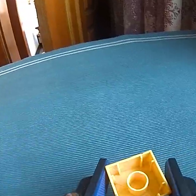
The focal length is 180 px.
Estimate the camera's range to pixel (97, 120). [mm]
207 mm

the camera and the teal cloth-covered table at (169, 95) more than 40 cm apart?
nope

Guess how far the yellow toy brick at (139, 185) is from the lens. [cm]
9 cm

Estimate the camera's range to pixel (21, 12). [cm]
206 cm

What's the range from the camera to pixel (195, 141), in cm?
16 cm

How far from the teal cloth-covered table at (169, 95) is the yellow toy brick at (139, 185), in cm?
16 cm

